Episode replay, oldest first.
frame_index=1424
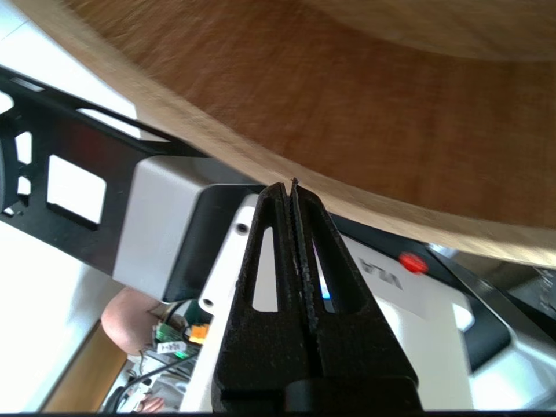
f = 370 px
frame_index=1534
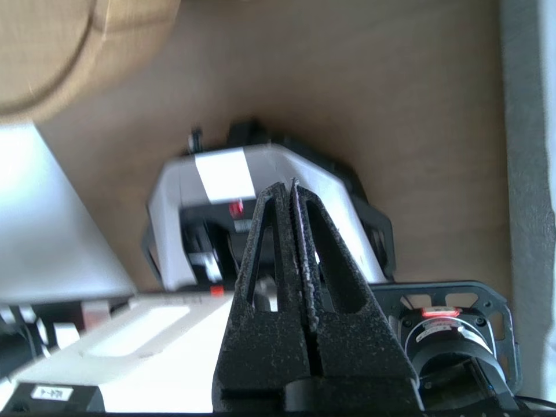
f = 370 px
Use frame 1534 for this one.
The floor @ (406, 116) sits 34.7 inches from the camera.
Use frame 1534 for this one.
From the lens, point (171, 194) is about 34.3 inches away.
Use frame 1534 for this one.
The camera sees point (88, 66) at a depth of 13.7 inches.
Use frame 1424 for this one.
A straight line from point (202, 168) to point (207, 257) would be 3.2 inches long.
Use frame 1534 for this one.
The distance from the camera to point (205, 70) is 36.0 inches.
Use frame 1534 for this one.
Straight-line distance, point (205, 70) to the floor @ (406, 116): 19.4 inches.
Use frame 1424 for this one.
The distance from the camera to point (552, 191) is 5.6 inches.
